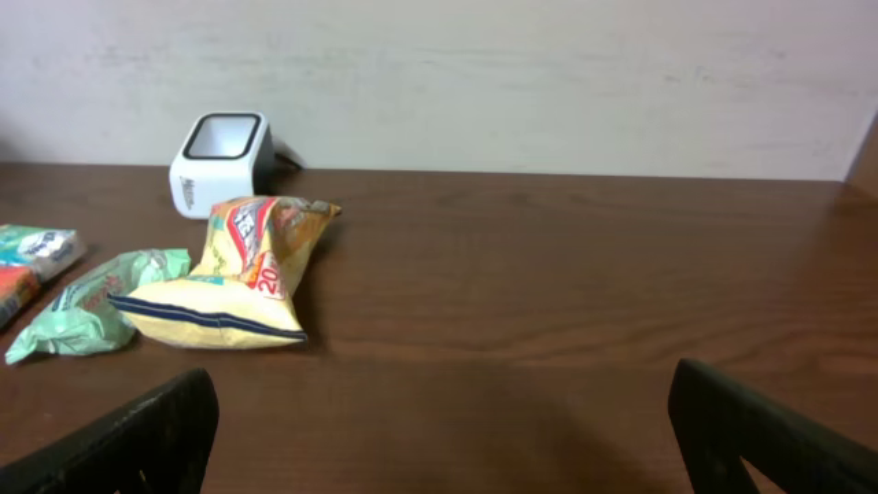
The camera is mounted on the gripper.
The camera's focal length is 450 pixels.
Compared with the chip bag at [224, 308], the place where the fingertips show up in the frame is lower.
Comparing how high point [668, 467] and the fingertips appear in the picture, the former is lower.
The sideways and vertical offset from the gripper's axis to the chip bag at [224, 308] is 13.8 centimetres to the left and 8.6 centimetres down.
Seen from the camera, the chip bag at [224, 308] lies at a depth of 28.8 centimetres.
